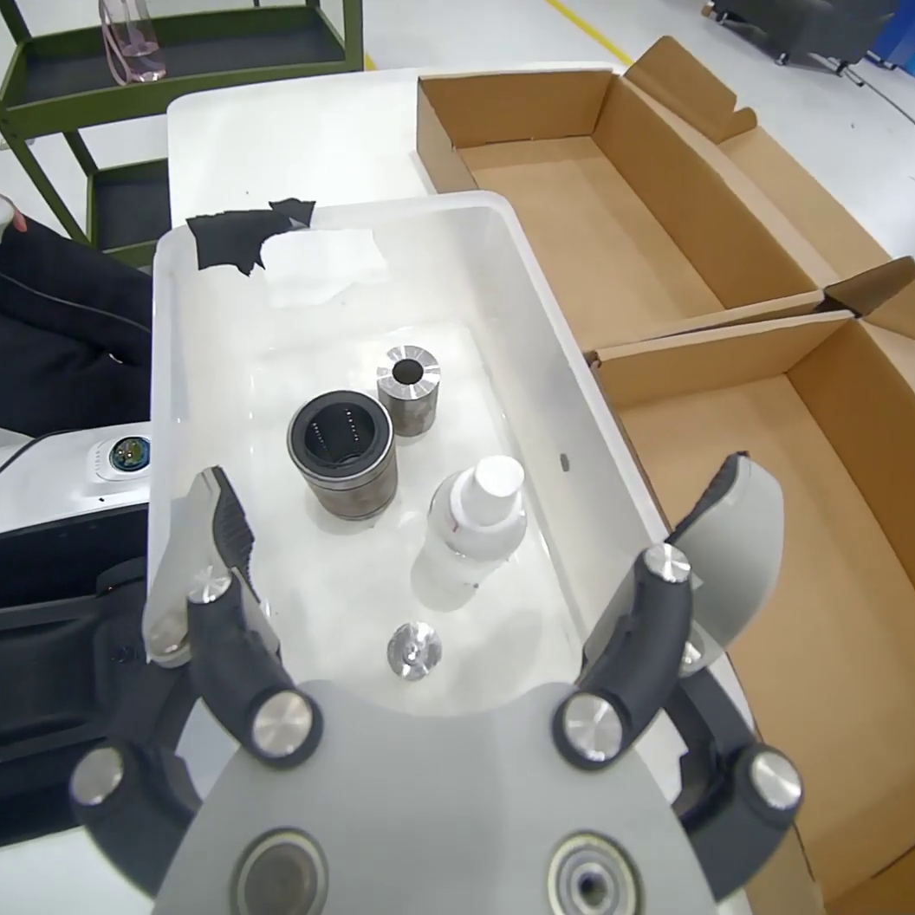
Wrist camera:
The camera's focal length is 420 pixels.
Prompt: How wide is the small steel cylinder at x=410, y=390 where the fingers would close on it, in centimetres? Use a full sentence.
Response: A grasp on the small steel cylinder at x=410, y=390 requires a jaw opening of about 3.5 cm.

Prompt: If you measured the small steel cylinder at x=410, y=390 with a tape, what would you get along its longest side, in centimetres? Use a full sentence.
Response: The actual length of the small steel cylinder at x=410, y=390 is close to 6.0 cm.

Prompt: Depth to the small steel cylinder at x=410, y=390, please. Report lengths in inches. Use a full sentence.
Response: From the lens, the small steel cylinder at x=410, y=390 is about 9.4 in away.

